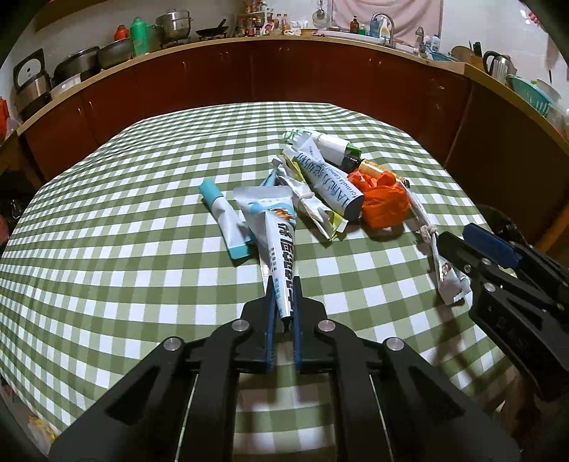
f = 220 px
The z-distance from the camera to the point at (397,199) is 153 millimetres.
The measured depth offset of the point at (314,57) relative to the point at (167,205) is 1105 millimetres.
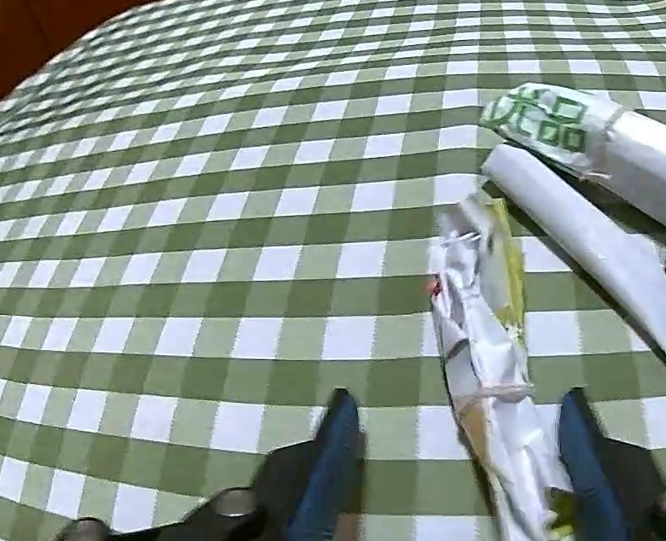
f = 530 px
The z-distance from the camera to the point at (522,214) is 164 millimetres.
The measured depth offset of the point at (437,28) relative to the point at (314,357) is 142 millimetres.
